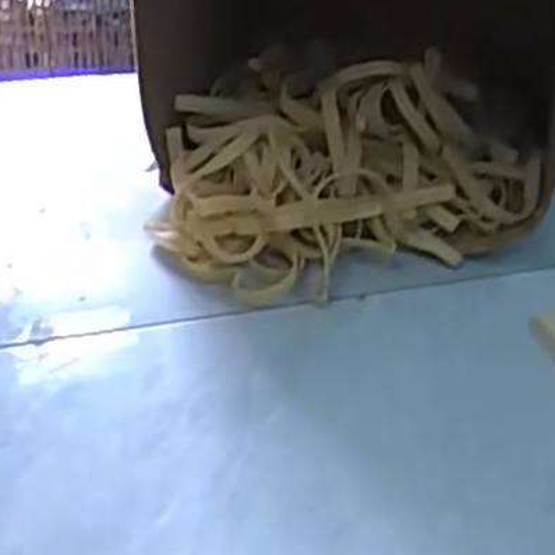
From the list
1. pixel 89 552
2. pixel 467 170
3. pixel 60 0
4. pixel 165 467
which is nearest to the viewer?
pixel 89 552

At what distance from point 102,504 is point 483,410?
0.715 feet

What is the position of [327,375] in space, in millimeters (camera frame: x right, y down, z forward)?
(30, 59, 613)

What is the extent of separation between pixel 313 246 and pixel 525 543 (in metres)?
0.266

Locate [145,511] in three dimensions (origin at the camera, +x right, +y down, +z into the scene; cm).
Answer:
(-6.6, 11.7, 51.6)

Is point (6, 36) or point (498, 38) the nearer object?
point (498, 38)

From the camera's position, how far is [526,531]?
0.510 m

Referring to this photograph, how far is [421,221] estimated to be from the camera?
714mm

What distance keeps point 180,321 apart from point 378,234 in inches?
6.17

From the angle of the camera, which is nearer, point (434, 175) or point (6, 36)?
point (434, 175)

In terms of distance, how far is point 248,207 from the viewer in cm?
67.5

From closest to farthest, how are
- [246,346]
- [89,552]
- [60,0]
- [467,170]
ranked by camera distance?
[89,552] → [246,346] → [467,170] → [60,0]

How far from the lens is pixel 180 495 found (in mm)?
527

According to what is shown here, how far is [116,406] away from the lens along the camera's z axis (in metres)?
0.589

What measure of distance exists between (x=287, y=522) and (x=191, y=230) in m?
0.238

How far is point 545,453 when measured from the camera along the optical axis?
0.551 metres

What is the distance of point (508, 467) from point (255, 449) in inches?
5.42

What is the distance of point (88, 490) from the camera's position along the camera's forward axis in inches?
20.78

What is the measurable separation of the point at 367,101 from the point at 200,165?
0.435 feet

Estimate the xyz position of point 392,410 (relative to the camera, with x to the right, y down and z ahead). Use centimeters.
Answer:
(6.6, 7.6, 57.9)

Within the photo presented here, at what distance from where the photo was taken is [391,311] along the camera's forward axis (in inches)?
26.09

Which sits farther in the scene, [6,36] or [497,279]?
[6,36]

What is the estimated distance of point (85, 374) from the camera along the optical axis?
0.618 meters
